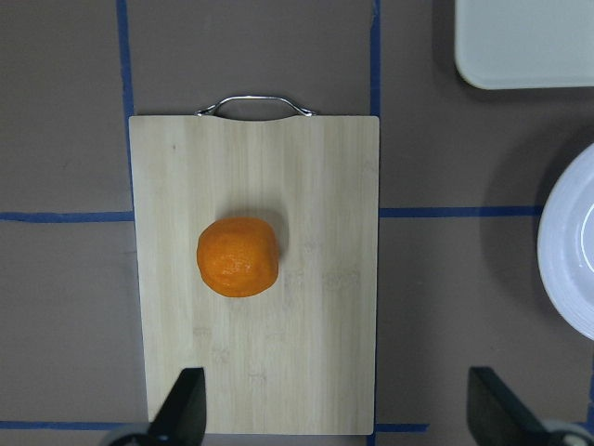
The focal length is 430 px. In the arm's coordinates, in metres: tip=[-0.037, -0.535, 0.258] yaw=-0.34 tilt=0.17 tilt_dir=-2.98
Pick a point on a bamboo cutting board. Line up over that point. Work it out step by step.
Bamboo cutting board: pixel (285, 353)
Where the gripper would land: (352, 237)
Offset right in the picture ≈ -0.063 m
Offset up in the picture ≈ -0.115 m
Picture right, in the arm's axes = (cos(yaw), sin(yaw)) = (cos(-0.34), sin(-0.34)) = (0.943, -0.333)
Picture up, in the arm's axes = (-sin(yaw), cos(yaw)) = (0.333, 0.943)
Move = offset right × picture right + offset up × picture up = -0.063 × (0.943, -0.333) + (-0.115) × (0.333, 0.943) = (-0.098, -0.087) m
Goal = tip + move = (-0.037, -0.535) + (-0.098, -0.087) = (-0.135, -0.622) m
Distance to move = √((-0.098)² + (-0.087)²) = 0.131 m
Lined up before moving (within 0.02 m)? 0.131 ≥ 0.02, so no
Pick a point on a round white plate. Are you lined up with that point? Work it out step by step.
Round white plate: pixel (566, 231)
Where the gripper would land: (352, 237)
Offset right in the picture ≈ 0.183 m
Offset up in the picture ≈ 0.008 m
Picture right, in the arm's axes = (cos(yaw), sin(yaw)) = (cos(-0.34), sin(-0.34)) = (0.943, -0.333)
Picture up, in the arm's axes = (-sin(yaw), cos(yaw)) = (0.333, 0.943)
Move = offset right × picture right + offset up × picture up = 0.183 × (0.943, -0.333) + 0.008 × (0.333, 0.943) = (0.175, -0.053) m
Goal = tip + move = (-0.037, -0.535) + (0.175, -0.053) = (0.138, -0.588) m
Distance to move = √(0.175² + (-0.053)²) = 0.183 m
Lined up (within 0.02 m)? 0.183 ≥ 0.02, so no
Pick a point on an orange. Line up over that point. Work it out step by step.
Orange: pixel (238, 246)
Where the gripper would land: (352, 237)
Offset right in the picture ≈ -0.087 m
Offset up in the picture ≈ 0.006 m, ignoring height (the point only appears below the landing spot because of the viewpoint)
Picture right, in the arm's axes = (cos(yaw), sin(yaw)) = (cos(-0.34), sin(-0.34)) = (0.943, -0.333)
Picture up, in the arm's axes = (-sin(yaw), cos(yaw)) = (0.333, 0.943)
Move = offset right × picture right + offset up × picture up = -0.087 × (0.943, -0.333) + 0.006 × (0.333, 0.943) = (-0.080, 0.035) m
Goal = tip + move = (-0.037, -0.535) + (-0.080, 0.035) = (-0.117, -0.500) m
Distance to move = √((-0.080)² + 0.035²) = 0.087 m
Lined up before moving (within 0.02 m)? 0.087 ≥ 0.02, so no
